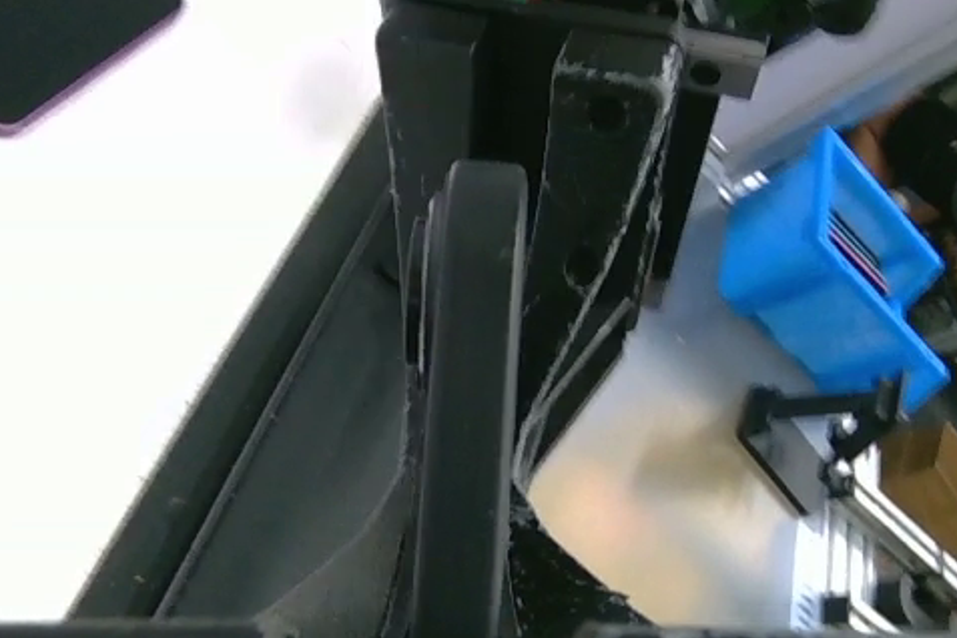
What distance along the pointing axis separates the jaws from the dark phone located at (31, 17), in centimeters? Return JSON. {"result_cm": 31.2}
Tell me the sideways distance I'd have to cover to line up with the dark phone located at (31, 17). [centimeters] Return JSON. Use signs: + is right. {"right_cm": -21.7}
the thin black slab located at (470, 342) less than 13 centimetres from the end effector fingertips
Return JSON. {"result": true}
